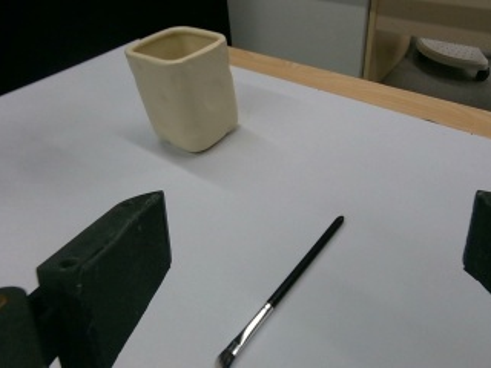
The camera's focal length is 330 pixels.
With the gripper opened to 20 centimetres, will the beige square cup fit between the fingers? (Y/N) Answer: Y.
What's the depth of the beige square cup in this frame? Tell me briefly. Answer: Close to 33.2 centimetres.
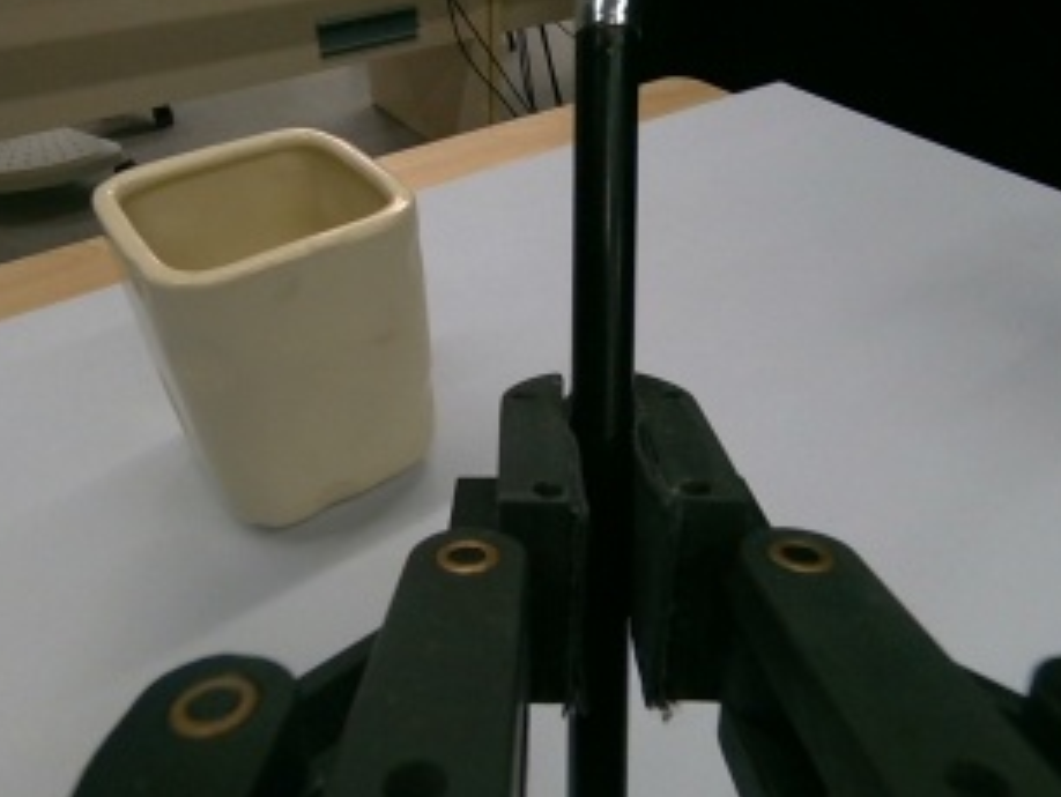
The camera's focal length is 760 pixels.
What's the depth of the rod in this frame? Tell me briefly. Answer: Close to 8.7 centimetres.
